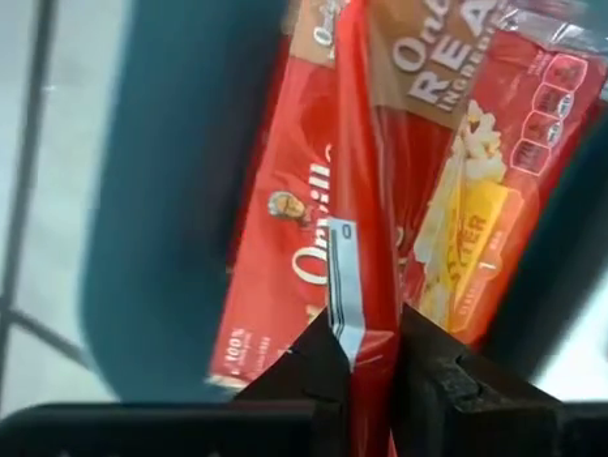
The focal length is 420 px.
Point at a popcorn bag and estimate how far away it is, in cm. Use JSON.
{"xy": [534, 95], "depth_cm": 13.5}
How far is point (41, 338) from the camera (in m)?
1.44
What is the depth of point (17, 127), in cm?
131.6
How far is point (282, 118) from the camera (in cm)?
15.4
